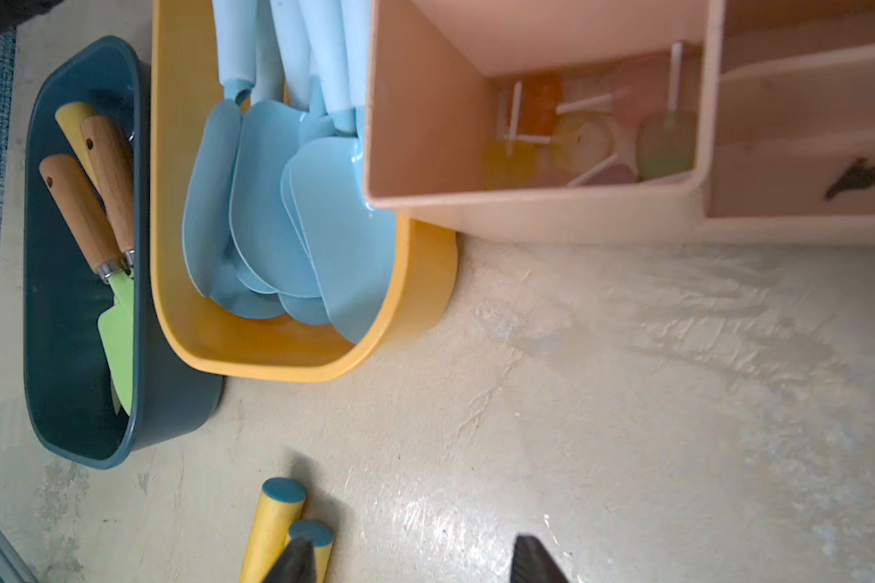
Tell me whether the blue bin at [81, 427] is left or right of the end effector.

Left

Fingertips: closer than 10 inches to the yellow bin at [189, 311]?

Yep

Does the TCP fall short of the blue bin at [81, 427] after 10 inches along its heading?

Nope

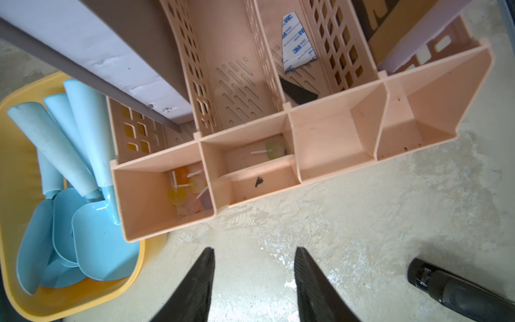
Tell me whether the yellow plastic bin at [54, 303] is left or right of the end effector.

Left

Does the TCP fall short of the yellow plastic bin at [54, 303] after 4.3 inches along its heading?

Nope

